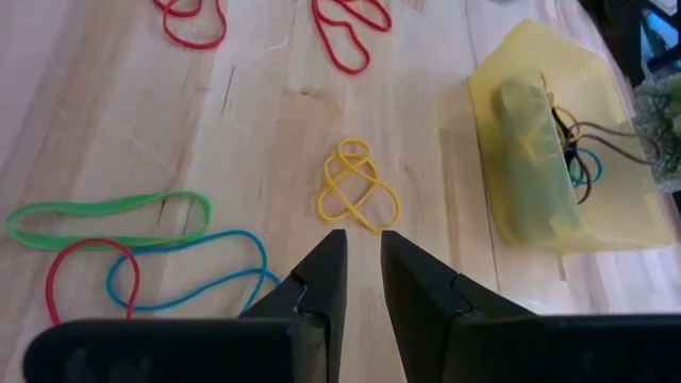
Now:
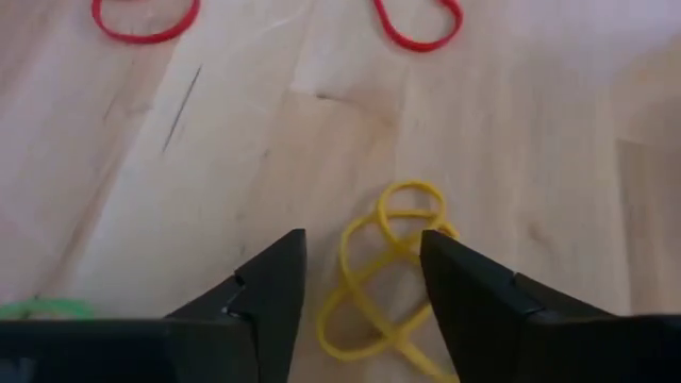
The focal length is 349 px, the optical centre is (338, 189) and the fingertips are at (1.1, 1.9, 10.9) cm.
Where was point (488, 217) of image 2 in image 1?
[387, 159]
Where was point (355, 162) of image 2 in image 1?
[325, 129]
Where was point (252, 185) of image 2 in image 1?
[274, 138]
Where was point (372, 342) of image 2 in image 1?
[343, 212]
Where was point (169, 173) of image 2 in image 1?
[228, 128]
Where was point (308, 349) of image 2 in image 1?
[313, 217]
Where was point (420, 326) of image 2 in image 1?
[363, 204]
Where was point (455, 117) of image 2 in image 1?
[369, 110]
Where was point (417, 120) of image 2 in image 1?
[351, 111]
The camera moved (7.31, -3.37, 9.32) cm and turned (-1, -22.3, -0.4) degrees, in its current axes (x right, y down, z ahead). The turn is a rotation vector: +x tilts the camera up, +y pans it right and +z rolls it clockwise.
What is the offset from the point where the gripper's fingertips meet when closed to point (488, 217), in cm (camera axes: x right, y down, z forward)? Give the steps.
Same point in image 1: (387, 159)
Lens distortion: small
Corrected for the turn = (387, 159) rotated by (1, 22.3, 0.4) degrees = (542, 149)
Parallax in y = 149 - 217 = -68 px
Pixels from centre = 149 - 189 = -40 px
Depth = (focal length * move down - pixels from centre * move ahead) / parallax = (349 * (-3.37) - (-40) * 9.32) / (-68) = (-1176.13 - (-372.8)) / (-68) = -803.33 / (-68) = 11.8 cm
Right of the camera = (x - centre x) * depth / focal length = (488 - 338) * 11.8 / 349 = 5.1 cm
Down from the camera = (y - centre y) * depth / focal length = (217 - 189) * 11.8 / 349 = 0.9 cm
Offset = (right, down, depth) - fingertips = (5.1, 0.9, 11.8) - (1.1, 1.9, 10.9) = (4.0, -1.0, 0.9) cm
Would closing now pinch that exact spot? maybe
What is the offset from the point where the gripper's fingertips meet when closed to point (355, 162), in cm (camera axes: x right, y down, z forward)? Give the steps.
Same point in image 1: (325, 129)
Lens distortion: small
Corrected for the turn = (325, 129) rotated by (1, 22.3, 0.4) degrees = (467, 119)
Parallax in x = 467 - 355 = 112 px
Pixels from centre = 467 - 338 = 129 px
Depth = (focal length * move right - pixels from centre * move ahead) / parallax = (349 * 7.31 - 129 * 9.32) / 112 = (2551.19 - 1202.28) / 112 = 1348.91 / 112 = 12.0 cm
Right of the camera = (x - centre x) * depth / focal length = (355 - 338) * 12.0 / 349 = 0.6 cm
Down from the camera = (y - centre y) * depth / focal length = (162 - 189) * 12.0 / 349 = -0.9 cm
Offset = (right, down, depth) - fingertips = (0.6, -0.9, 12.0) - (1.1, 1.9, 10.9) = (-0.5, -2.8, 1.1) cm
Would closing now pinch that exact spot? no
